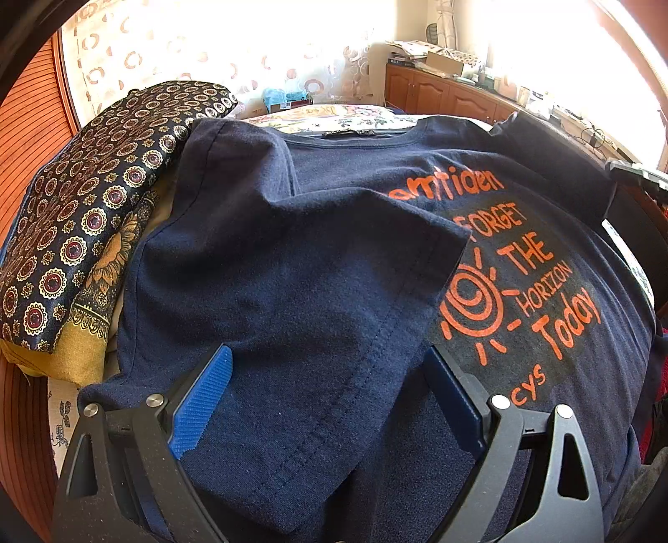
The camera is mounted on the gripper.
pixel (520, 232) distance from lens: 16.3 centimetres
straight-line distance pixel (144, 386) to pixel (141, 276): 5.6 centimetres
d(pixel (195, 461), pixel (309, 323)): 7.5 centimetres
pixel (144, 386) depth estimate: 8.5 centimetres
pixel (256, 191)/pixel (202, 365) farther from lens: pixel (256, 191)
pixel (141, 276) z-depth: 10.8 centimetres
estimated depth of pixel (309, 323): 10.7 centimetres
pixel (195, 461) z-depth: 6.9 centimetres
